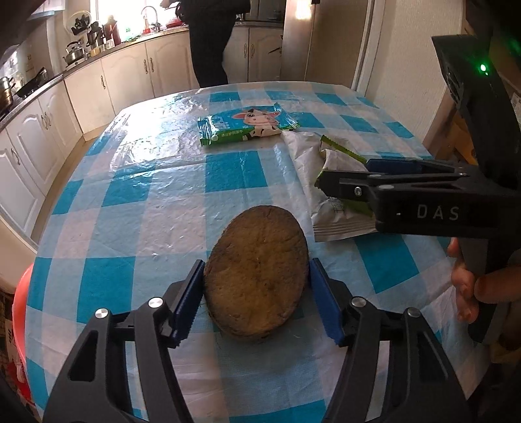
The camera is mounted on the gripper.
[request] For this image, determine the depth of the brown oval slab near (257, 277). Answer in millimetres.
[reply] roughly 109 mm
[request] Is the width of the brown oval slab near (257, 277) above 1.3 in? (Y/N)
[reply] Y
